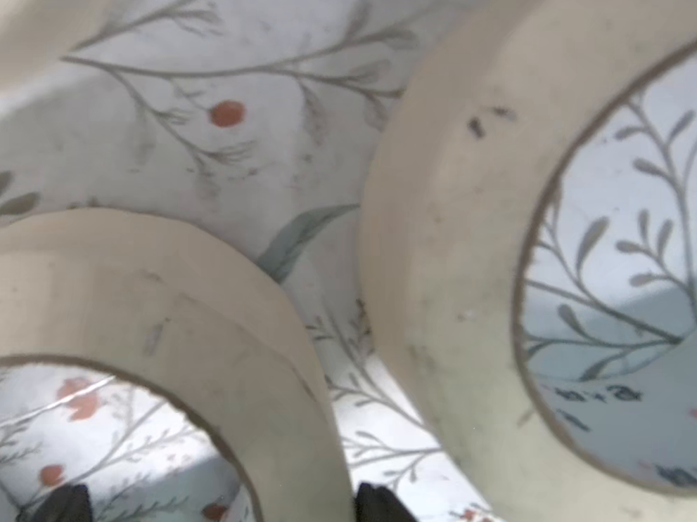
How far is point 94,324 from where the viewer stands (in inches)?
2.93

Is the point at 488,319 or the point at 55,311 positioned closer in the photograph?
the point at 55,311

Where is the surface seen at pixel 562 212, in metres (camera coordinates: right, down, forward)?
(0.050, -0.011, 0.133)

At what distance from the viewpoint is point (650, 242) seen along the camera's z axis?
14.1cm

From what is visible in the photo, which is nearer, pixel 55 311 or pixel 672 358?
pixel 55 311

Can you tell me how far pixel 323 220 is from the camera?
0.12m

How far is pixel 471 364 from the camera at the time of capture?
96 millimetres

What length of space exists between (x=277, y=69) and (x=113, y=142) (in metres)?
0.04

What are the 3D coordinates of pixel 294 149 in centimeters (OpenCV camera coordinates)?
(-1.4, -2.5, 11.3)

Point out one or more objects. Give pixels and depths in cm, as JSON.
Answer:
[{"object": "straddled roll", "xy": [83, 296], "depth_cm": 7.3}]

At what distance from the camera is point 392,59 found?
11.3cm

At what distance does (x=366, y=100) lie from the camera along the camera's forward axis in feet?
0.38

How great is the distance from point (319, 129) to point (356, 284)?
1.49 inches

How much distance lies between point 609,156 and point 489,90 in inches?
2.44

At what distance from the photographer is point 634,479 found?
112 mm

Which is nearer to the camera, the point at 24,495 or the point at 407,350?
the point at 407,350

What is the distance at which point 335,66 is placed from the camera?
4.34 inches

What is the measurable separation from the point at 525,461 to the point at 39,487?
0.12 metres
